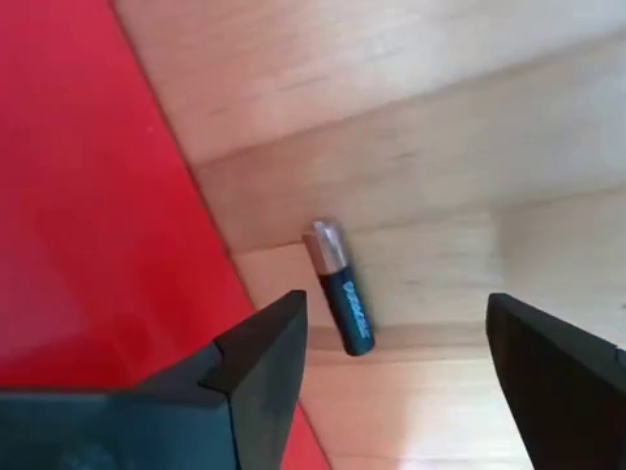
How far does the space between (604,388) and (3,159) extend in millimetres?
110

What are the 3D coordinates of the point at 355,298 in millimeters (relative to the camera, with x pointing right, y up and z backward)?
(12, -18, -121)

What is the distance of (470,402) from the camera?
0.131 metres

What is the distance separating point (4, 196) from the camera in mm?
83

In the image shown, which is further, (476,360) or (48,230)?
(476,360)

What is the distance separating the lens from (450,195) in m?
0.104

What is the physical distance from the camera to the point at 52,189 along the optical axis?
9.1cm

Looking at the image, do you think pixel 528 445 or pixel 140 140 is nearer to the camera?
pixel 528 445

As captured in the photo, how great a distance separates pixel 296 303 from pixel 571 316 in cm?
7.3

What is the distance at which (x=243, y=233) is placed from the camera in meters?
0.132

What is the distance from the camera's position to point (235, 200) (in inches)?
5.02

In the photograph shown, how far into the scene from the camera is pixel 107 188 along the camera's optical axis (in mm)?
102

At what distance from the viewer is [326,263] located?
0.385 feet

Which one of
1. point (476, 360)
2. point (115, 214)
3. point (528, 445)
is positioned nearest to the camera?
point (528, 445)

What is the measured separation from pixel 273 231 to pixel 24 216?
6.1 cm

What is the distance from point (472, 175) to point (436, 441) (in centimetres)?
9.7

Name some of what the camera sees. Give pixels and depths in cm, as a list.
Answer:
- red tray (43, 196): 8.9 cm

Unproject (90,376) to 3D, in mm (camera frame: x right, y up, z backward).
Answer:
(-45, -29, -90)
